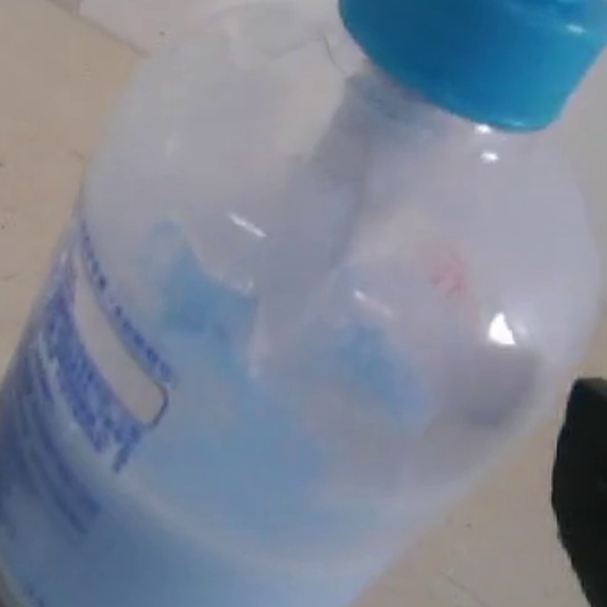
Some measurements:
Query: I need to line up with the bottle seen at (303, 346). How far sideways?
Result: right 0.5 in
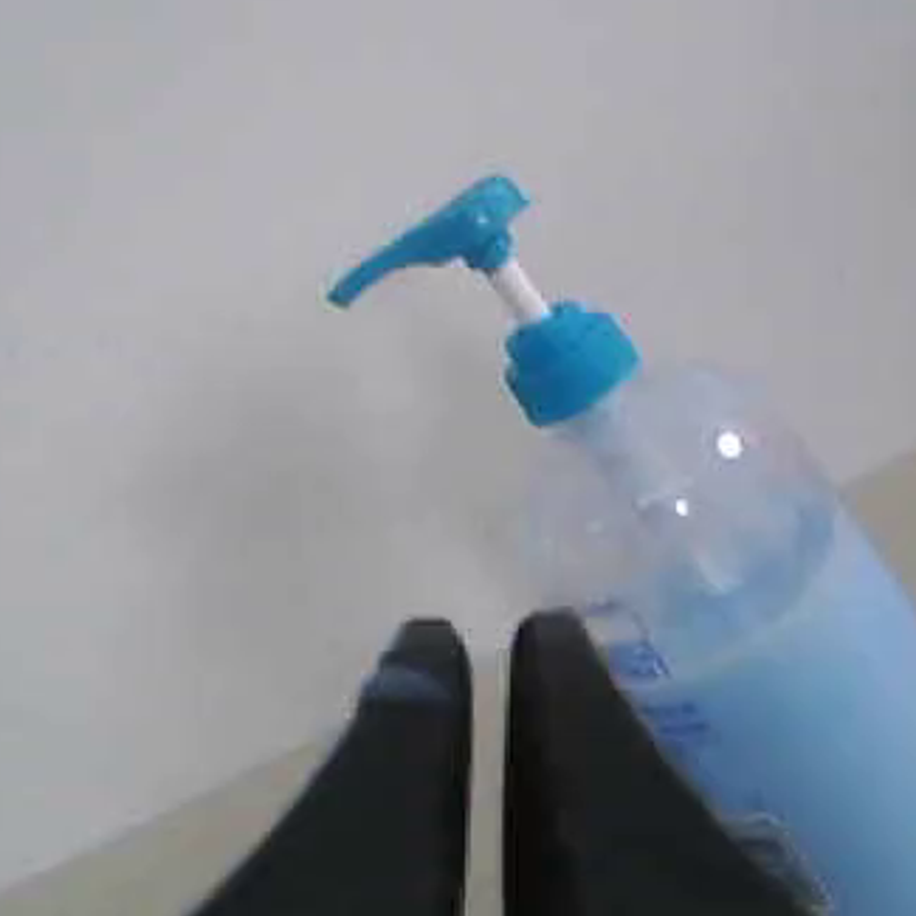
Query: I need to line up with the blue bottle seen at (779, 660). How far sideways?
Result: right 2.9 in
